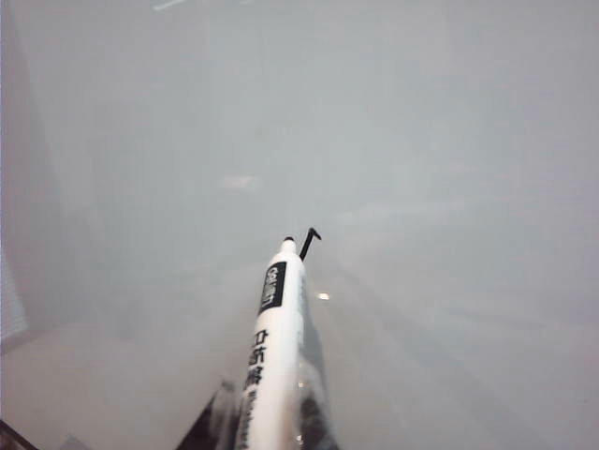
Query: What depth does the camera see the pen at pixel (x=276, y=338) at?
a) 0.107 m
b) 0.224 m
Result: a)
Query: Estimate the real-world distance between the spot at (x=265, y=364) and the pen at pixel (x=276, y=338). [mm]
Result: 9 mm
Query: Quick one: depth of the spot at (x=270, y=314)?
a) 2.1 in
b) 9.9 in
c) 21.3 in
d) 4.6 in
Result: d)
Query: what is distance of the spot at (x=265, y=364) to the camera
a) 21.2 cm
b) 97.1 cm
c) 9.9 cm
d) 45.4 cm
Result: c)
